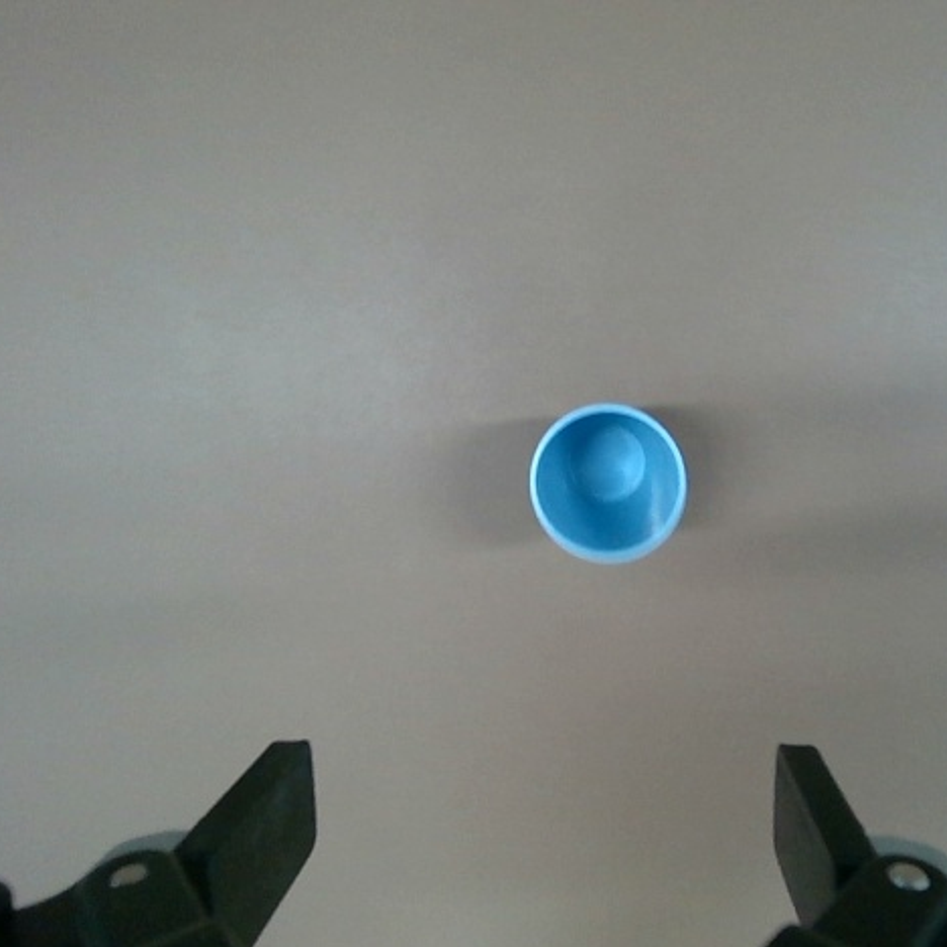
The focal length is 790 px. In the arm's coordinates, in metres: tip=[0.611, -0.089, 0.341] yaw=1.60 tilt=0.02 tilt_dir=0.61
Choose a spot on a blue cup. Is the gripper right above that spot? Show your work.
Blue cup: at (608, 476)
Going straight down, the gripper lands at: (572, 536)
Offset right in the image: about 0.023 m
Offset up in the image: about 0.039 m
Image right, in the arm's axes = (cos(yaw), sin(yaw)) = (cos(1.60), sin(1.60)) = (-0.029, 1.000)
Image up, in the arm's axes = (-sin(yaw), cos(yaw)) = (-1.000, -0.029)
Move = offset right * image right + offset up * image up = 0.023 * (-0.029, 1.000) + 0.039 * (-1.000, -0.029) = (-0.040, 0.022) m
New position = tip + move = (0.611, -0.089) + (-0.040, 0.022) = (0.571, -0.067) m
Length of the move = sqrt((-0.040)^2 + 0.022^2) = 0.046 m
Lined up (within 0.02 m)? 0.046 >= 0.02, so no
